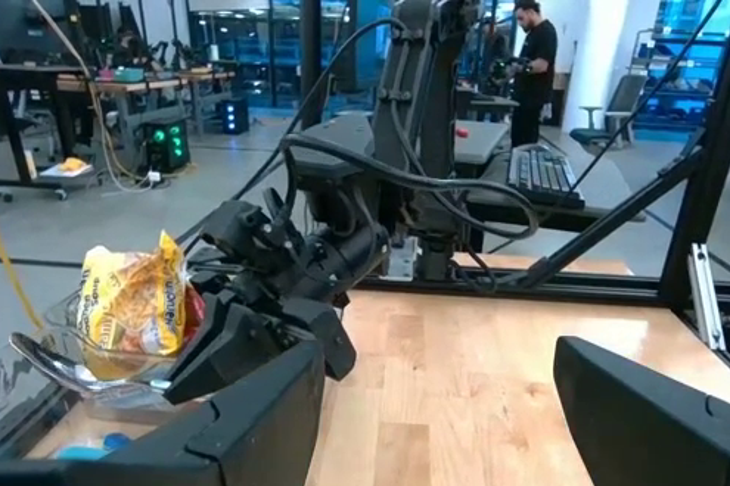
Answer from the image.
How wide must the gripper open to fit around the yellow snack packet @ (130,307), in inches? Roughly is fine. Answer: 4
